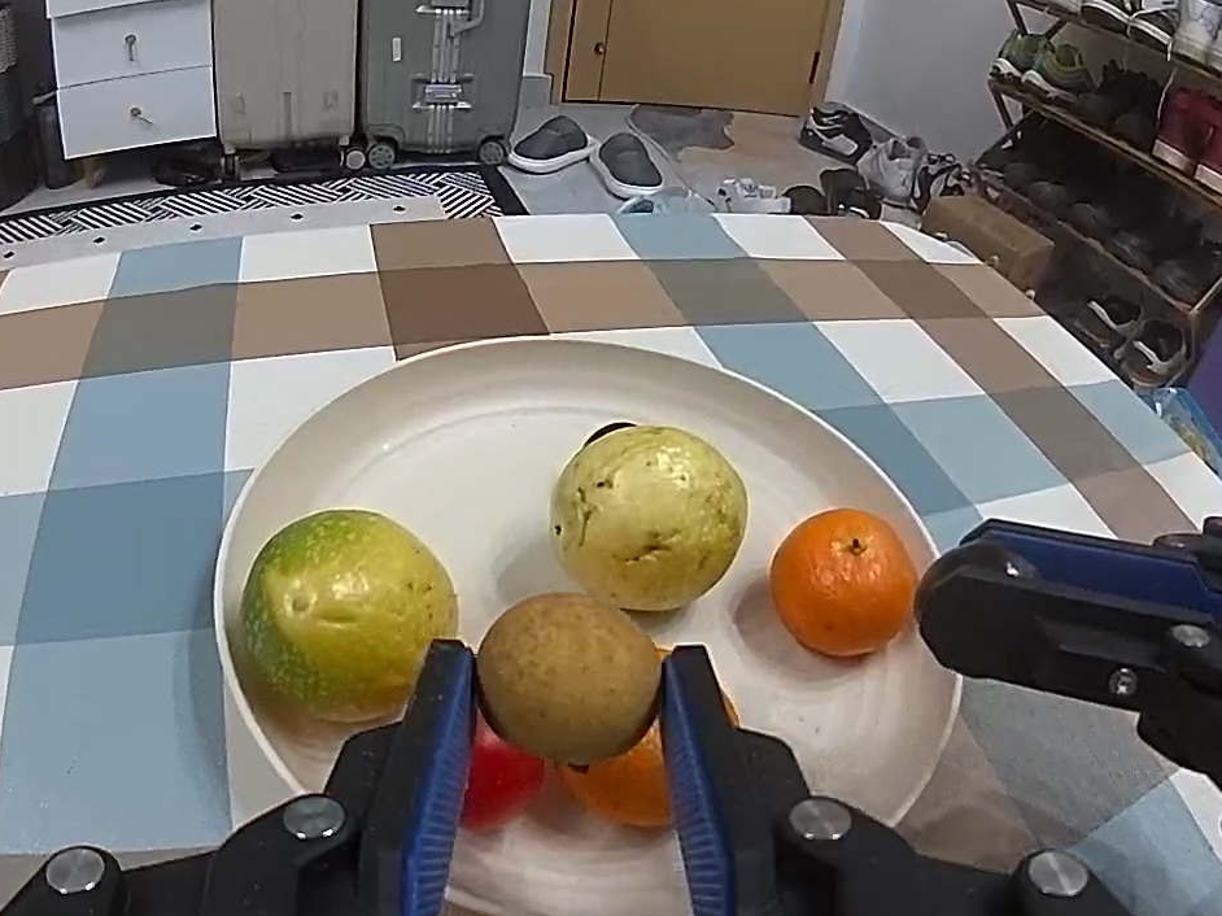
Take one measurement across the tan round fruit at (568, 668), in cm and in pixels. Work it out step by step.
Actual size: about 2.7 cm
Edge pixels: (568, 594), (568, 763)
Apparent size = 763 - 594 = 169 px
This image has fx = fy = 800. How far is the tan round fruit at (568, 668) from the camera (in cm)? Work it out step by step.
Depth = focal length * actual size / apparent size = 800 * 2.7 / 169 = 12.8 cm
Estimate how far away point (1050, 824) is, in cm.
20.6
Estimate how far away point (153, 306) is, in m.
0.366
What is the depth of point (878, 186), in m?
2.087
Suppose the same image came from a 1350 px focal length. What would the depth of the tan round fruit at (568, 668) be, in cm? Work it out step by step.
Depth = focal length * actual size / apparent size = 1350 * 2.7 / 169 = 21.6 cm
